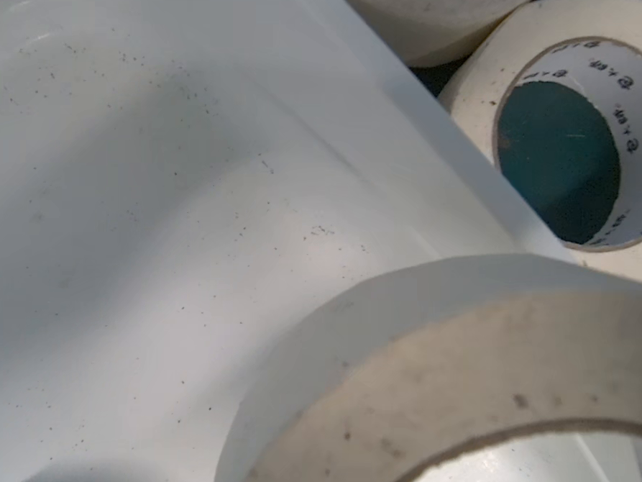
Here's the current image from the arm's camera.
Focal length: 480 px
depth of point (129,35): 0.206 meters
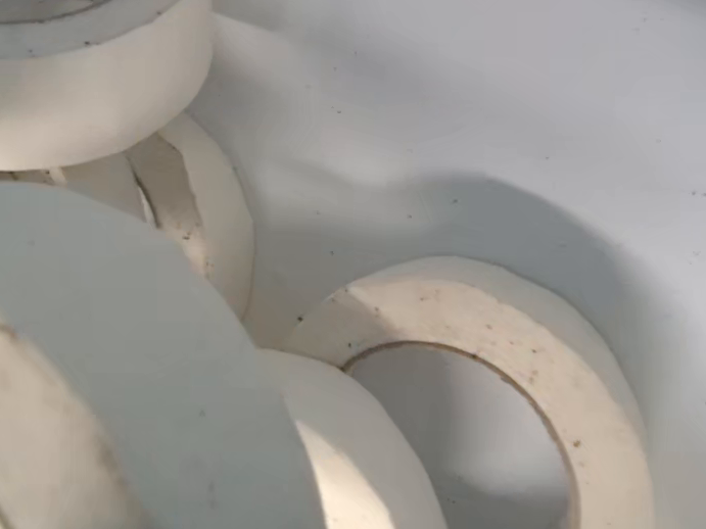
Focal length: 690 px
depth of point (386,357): 0.251 meters
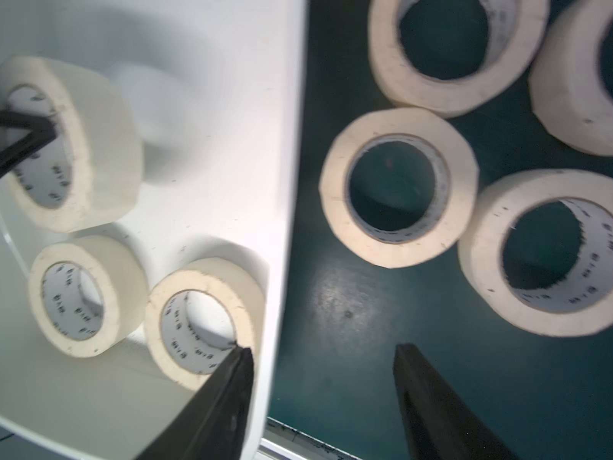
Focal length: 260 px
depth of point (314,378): 0.276 meters
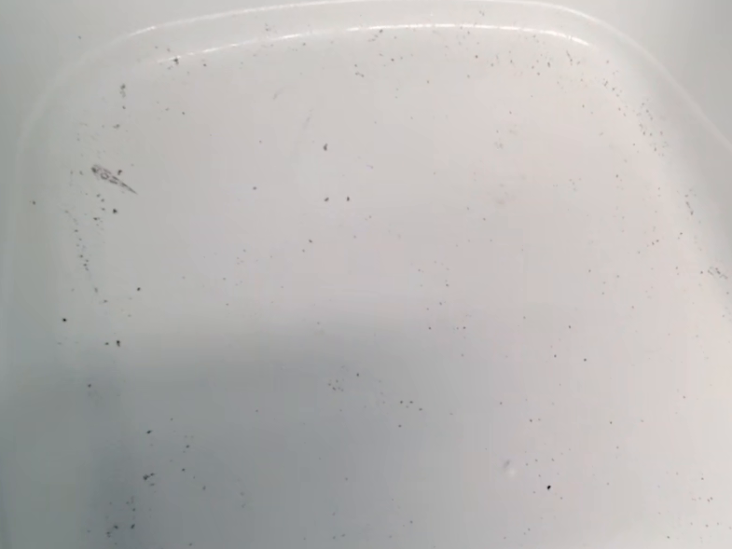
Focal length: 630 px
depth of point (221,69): 0.297 meters
